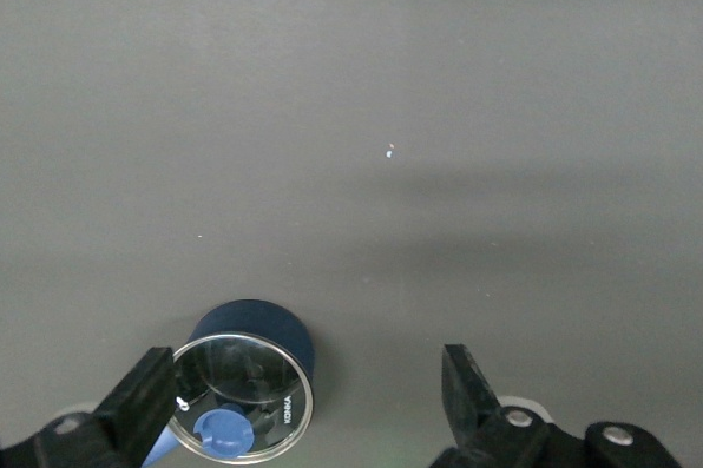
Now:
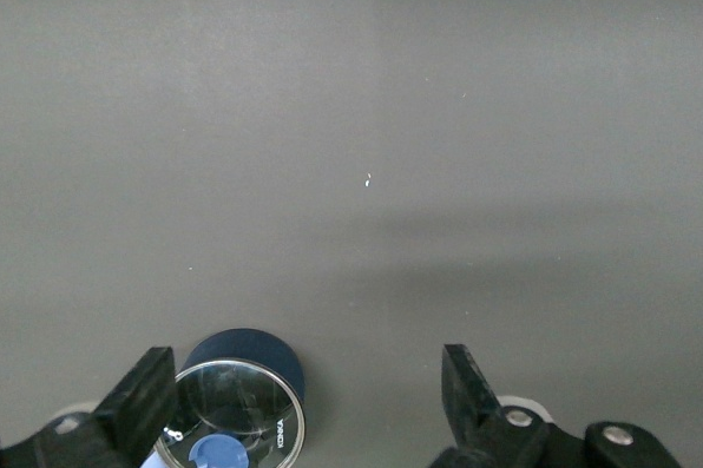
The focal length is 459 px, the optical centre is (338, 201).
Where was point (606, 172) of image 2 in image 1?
[653, 152]
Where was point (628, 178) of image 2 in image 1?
[676, 159]
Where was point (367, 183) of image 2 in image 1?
[389, 154]
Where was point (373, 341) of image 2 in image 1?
[387, 318]
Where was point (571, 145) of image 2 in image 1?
[616, 121]
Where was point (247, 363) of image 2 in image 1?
[254, 338]
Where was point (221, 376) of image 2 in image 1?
[228, 350]
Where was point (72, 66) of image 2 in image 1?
[74, 15]
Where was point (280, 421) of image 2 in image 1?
[287, 397]
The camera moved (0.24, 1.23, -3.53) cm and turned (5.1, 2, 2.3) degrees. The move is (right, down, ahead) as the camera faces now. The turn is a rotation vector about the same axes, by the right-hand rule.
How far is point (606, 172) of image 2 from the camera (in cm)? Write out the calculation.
In image 1: (653, 152)
Lens distortion: small
Without the rotation = (653, 152) rotated by (-5.1, -2, -2.3) degrees = (627, 182)
Parallax in x = 627 - 606 = 21 px
Pixels from centre = 627 - 338 = 289 px
Depth = (focal length × move right - pixels from centre × move ahead) / parallax = (459 × 0.24 - 289 × (-3.53)) / 21 = (110.16 - (-1020.17)) / 21 = 1130.33 / 21 = 53.8 cm
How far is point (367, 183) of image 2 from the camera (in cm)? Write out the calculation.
In image 1: (389, 154)
Lens distortion: small
Without the rotation = (389, 154) rotated by (-5.1, -2, -2.3) degrees = (372, 193)
Parallax in y = 193 - 183 = 10 px
Pixels from centre = 193 - 201 = -8 px
Depth = (focal length × move down - pixels from centre × move ahead) / parallax = (459 × 1.23 - (-8) × (-3.53)) / 10 = (564.57 - 28.24) / 10 = 536.33 / 10 = 53.6 cm
